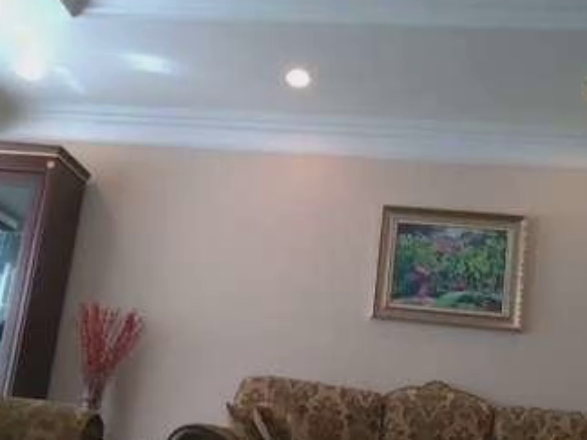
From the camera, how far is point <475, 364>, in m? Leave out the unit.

3.672

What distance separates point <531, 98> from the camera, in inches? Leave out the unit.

147.5

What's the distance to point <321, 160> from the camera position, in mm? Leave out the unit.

4166

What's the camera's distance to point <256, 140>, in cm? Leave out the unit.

426.0

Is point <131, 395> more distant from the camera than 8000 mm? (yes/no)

No.

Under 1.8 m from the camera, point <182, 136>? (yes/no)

No.

